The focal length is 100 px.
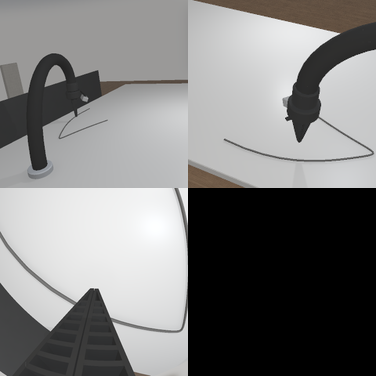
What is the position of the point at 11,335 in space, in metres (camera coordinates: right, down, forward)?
(-0.368, 0.225, 0.313)

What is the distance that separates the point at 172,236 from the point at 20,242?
20.3cm

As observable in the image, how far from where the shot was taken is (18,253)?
0.13m

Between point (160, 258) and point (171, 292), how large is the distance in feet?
0.19

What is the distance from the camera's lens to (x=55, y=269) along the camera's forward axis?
131mm

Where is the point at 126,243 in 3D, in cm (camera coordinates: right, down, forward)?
(3.6, -4.4, 10.7)

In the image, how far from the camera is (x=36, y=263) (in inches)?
5.13

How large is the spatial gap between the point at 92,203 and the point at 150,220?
0.07m

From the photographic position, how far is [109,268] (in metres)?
0.12

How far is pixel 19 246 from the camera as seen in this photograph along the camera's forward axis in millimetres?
121

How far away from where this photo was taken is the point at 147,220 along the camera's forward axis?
0.300 ft

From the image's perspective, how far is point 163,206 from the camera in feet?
0.26

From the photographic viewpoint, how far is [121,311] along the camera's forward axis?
0.486ft

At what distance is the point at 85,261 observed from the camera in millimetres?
122

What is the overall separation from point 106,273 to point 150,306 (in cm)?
8.7

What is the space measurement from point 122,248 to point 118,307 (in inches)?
3.30

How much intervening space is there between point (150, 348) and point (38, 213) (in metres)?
0.34

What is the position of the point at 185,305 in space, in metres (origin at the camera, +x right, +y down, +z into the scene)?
(0.163, 0.042, 0.131)
